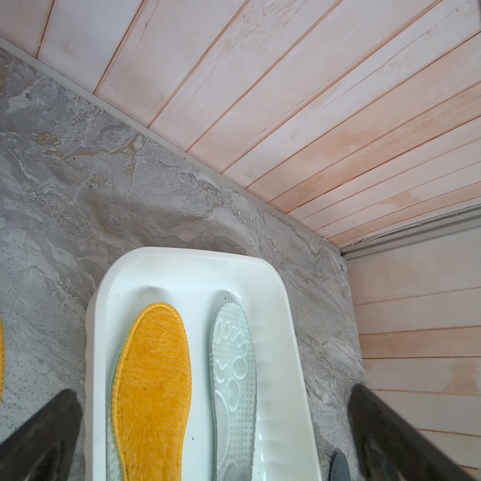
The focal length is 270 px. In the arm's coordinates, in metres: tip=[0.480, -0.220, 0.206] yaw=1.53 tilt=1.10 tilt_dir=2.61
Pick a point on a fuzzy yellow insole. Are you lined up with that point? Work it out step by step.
Fuzzy yellow insole: at (153, 376)
Where the gripper would land if lowered vertically: (92, 391)
Gap right in the picture ≈ 0.070 m
Gap up in the picture ≈ 0.009 m
Picture right, in the arm's axes = (cos(yaw), sin(yaw)) = (cos(1.53), sin(1.53)) = (0.041, 0.999)
Picture up, in the arm's axes = (-sin(yaw), cos(yaw)) = (-0.999, 0.041)
Move = gap right * picture right + gap up * picture up = 0.070 * (0.041, 0.999) + 0.009 * (-0.999, 0.041) = (-0.006, 0.070) m
Target = tip + move = (0.480, -0.220) + (-0.006, 0.070) = (0.474, -0.150) m
Length of the move = sqrt((-0.006)^2 + 0.070^2) = 0.070 m
Lined up (within 0.02 m)? 0.070 >= 0.02, so no
